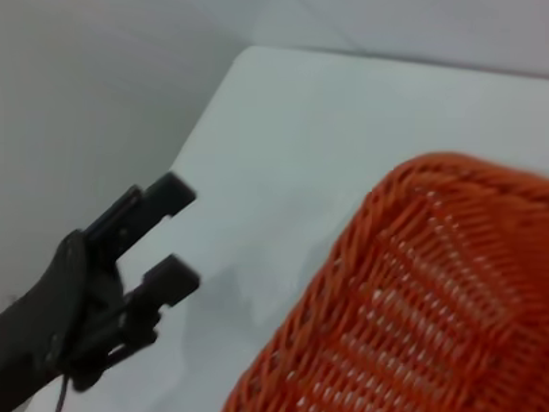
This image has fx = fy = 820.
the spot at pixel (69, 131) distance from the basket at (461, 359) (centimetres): 74.0
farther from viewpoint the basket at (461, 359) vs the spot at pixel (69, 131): spot at pixel (69, 131)
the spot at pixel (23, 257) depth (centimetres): 108.7
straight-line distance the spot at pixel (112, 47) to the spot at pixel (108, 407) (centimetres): 45.9
